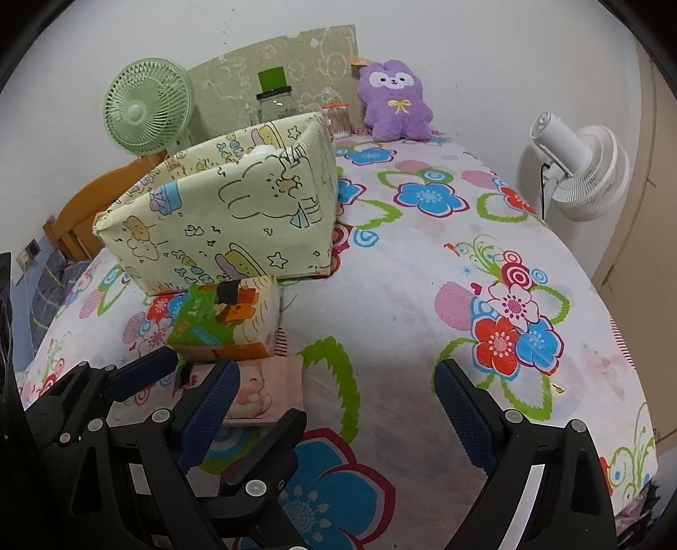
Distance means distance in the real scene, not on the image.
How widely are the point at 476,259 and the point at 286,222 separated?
143 millimetres

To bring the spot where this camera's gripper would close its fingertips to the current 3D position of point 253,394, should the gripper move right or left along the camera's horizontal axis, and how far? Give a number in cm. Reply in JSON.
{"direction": "left", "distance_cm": 4.6}

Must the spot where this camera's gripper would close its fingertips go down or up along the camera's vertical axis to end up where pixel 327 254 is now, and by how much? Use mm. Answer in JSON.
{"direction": "up", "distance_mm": 61}

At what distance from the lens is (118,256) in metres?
0.17

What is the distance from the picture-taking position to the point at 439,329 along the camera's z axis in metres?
0.15

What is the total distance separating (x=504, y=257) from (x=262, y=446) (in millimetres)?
207

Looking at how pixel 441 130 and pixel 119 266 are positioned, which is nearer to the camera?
pixel 119 266

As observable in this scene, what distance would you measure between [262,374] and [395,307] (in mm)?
92

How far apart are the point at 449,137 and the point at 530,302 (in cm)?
43.9

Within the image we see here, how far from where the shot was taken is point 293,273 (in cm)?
18.5

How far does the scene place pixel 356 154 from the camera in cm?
39.2

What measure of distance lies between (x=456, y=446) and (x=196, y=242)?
0.659 feet

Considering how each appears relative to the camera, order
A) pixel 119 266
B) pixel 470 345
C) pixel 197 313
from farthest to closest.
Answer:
pixel 119 266 → pixel 197 313 → pixel 470 345

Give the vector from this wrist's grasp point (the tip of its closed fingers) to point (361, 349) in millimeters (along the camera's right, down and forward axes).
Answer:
(14, -3, 18)

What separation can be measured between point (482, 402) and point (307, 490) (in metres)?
0.09

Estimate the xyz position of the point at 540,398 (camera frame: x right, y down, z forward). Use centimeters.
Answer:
(11.2, 5.9, 10.1)

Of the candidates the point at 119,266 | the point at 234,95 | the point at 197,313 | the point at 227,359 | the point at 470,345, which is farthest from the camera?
the point at 234,95

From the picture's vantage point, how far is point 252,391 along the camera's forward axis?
0.13 meters

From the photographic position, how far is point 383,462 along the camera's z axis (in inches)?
3.97

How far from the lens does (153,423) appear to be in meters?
0.06

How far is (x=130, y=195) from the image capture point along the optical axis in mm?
186

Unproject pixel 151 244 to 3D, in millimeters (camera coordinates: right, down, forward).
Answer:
(-142, -35, 161)

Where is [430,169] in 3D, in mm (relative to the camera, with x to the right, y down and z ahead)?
(128, -165, 312)

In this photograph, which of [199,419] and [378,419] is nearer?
[199,419]

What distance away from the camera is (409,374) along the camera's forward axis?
0.430ft

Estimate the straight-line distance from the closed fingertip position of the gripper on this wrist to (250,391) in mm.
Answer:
52

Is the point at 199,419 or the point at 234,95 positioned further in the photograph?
the point at 234,95
